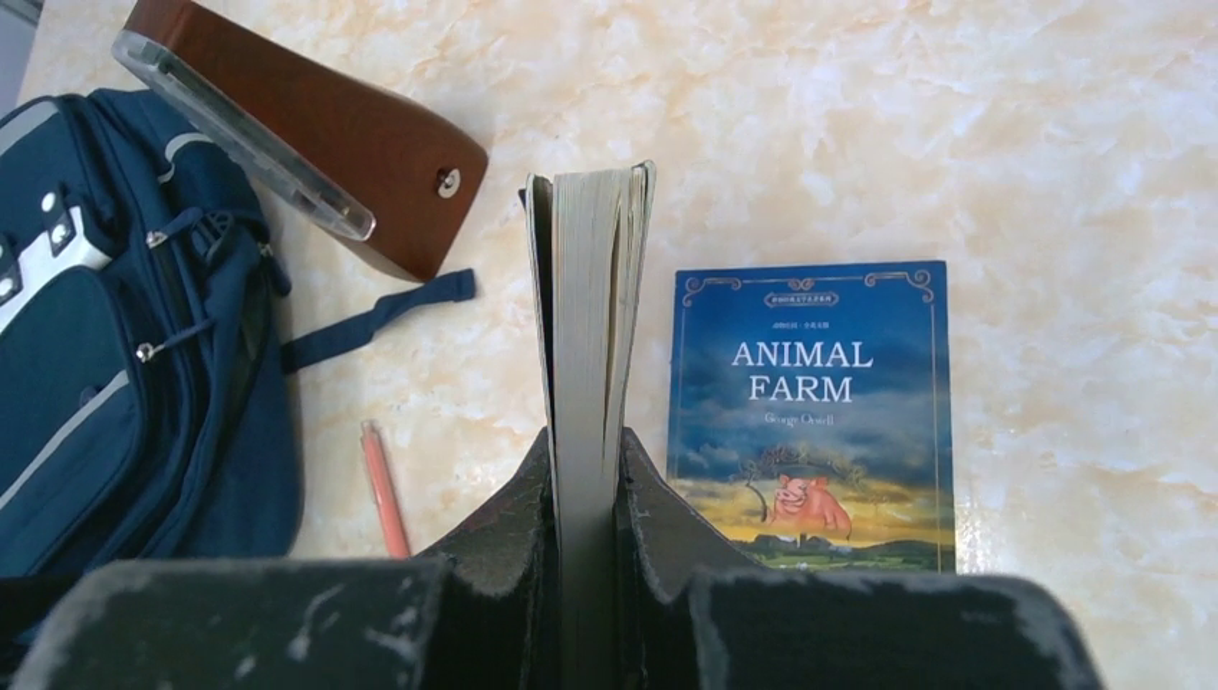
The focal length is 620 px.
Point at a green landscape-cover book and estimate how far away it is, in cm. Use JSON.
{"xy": [809, 403], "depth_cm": 33.5}
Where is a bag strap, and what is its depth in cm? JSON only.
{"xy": [343, 337], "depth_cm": 45.1}
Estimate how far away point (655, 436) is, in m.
0.367
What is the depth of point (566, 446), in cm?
10.4
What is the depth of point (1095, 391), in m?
0.301
